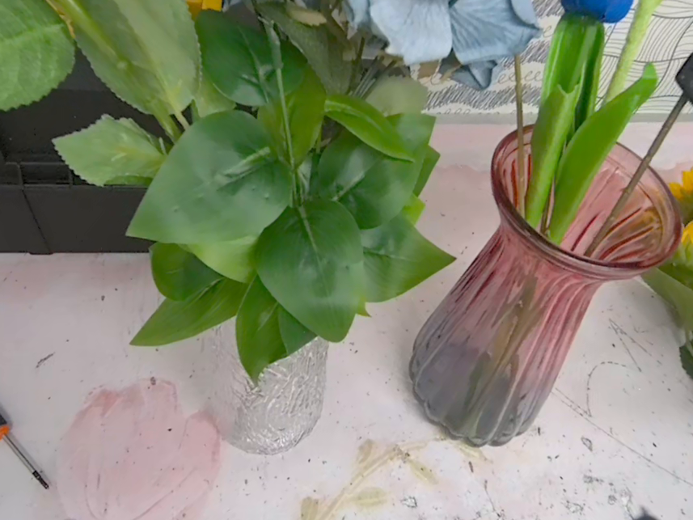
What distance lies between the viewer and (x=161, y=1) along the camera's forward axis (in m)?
0.16

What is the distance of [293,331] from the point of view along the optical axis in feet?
0.73

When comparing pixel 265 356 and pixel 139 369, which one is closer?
pixel 265 356

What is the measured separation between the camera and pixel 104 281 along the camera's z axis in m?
0.46

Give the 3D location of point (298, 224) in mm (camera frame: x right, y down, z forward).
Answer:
(-19, -14, 222)

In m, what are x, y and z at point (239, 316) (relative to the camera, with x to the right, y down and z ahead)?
(-0.041, 0.020, 0.211)

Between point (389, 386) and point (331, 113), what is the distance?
0.27 m

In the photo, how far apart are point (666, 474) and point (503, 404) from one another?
0.17 m

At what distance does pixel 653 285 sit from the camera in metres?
0.51

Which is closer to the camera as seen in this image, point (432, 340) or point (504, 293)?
point (504, 293)

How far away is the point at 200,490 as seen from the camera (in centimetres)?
37.8

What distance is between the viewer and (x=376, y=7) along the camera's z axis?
196 millimetres

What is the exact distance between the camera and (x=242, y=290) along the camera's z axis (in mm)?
222

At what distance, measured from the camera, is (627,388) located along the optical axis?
46.4cm

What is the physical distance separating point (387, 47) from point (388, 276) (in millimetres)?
94

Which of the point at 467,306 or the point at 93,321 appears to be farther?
the point at 93,321

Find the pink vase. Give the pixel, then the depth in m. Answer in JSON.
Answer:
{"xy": [505, 326], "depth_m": 0.324}

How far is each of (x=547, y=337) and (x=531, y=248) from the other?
84 millimetres
